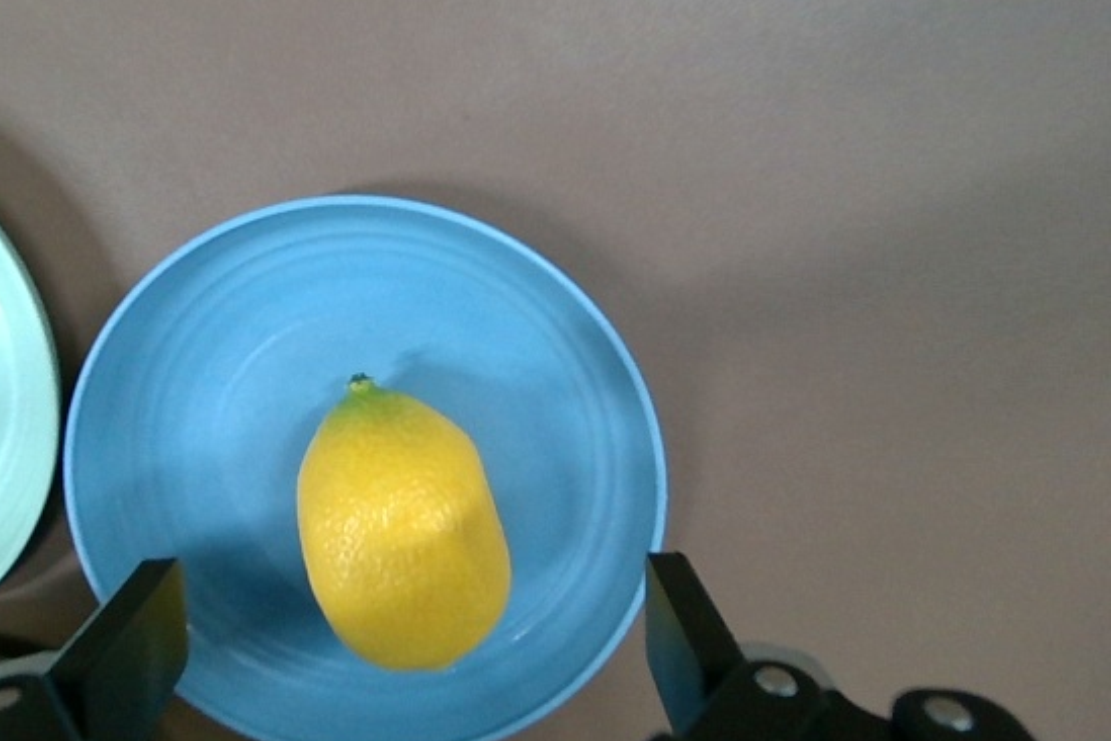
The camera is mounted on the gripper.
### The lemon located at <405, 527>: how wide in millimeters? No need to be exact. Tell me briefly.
It measures about 58 mm.

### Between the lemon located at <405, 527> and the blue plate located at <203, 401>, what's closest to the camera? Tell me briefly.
Closer: the lemon

